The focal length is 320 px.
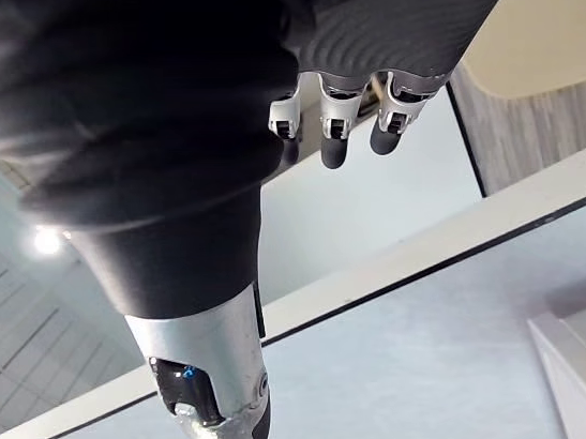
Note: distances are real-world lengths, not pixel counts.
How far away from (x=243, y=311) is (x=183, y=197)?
0.105ft

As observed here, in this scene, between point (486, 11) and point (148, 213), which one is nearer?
point (148, 213)

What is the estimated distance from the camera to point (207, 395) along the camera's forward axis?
0.235 ft

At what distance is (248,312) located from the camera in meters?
0.075

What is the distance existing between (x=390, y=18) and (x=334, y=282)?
362mm

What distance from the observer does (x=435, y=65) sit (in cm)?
10.7

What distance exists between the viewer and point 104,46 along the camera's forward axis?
0.049 m

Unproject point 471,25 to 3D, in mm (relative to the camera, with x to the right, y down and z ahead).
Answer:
(49, -53, 92)

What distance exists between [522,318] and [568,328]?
0.190 feet

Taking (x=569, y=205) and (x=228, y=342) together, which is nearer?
(x=228, y=342)

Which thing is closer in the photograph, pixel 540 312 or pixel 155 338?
pixel 155 338

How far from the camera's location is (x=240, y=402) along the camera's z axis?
78mm

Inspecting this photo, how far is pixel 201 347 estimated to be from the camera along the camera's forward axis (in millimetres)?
69

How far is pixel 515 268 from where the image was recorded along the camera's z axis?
365 mm

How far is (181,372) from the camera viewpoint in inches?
2.77

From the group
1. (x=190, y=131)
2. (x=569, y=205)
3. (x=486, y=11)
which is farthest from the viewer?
(x=569, y=205)

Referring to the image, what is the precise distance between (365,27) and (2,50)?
0.078 metres

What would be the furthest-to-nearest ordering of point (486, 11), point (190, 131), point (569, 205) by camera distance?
point (569, 205) > point (486, 11) > point (190, 131)

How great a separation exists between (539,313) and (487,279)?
7.4 cm

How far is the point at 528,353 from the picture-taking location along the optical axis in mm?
402

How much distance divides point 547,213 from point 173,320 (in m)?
0.403

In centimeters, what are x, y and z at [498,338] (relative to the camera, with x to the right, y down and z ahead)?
(26.2, 15.3, 40.1)

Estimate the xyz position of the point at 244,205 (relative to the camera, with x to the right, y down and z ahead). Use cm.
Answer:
(-1.0, -0.3, 6.6)
